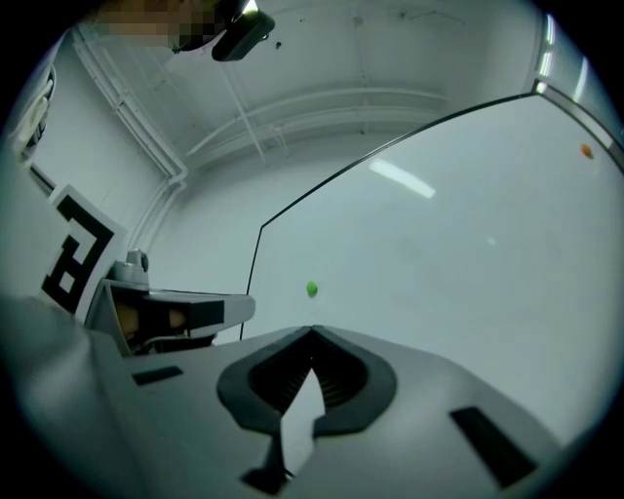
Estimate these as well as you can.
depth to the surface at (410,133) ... 11.9 in.
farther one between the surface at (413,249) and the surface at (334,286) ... The surface at (334,286).
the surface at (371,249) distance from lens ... 10.8 in.
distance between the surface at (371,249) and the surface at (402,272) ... 2.9 in.
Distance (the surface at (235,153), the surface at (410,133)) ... 108.6 in.
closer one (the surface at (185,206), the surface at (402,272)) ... The surface at (402,272).
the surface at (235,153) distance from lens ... 82.5 in.
